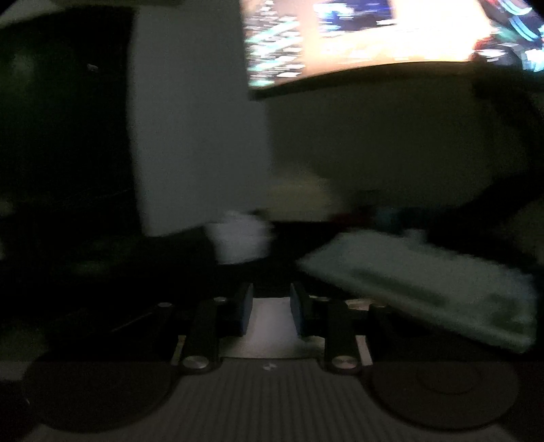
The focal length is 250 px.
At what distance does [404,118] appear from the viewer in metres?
0.44

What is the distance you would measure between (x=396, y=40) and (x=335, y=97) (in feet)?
1.21

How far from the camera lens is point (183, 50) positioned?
3.137 feet

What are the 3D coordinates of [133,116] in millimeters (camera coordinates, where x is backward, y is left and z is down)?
(-1072, 737, -600)

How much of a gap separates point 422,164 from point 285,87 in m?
0.31

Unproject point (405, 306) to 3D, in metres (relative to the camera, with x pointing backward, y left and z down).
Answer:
(-0.243, -0.143, 0.082)

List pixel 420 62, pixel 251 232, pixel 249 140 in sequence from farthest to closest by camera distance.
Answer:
pixel 249 140 > pixel 251 232 > pixel 420 62

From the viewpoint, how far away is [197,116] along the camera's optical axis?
1007 millimetres

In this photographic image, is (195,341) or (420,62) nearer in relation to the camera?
(195,341)

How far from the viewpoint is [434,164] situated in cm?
42.0

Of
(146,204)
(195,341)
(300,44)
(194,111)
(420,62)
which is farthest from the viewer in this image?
(146,204)

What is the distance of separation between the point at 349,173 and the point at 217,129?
0.60m

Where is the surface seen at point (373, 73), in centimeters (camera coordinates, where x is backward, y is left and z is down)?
(-23.7, -11.4, -18.3)

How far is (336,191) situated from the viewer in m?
0.51

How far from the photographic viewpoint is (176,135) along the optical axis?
111.6 cm

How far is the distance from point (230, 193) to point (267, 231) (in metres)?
0.53

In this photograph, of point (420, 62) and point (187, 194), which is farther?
point (187, 194)

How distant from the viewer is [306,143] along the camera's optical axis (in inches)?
25.95

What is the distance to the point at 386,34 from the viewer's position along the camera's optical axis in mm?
201

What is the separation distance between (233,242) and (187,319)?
1.022ft

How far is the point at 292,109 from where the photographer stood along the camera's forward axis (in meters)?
0.65

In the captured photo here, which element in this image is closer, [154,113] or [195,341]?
[195,341]

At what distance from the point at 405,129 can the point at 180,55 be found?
43.48 inches
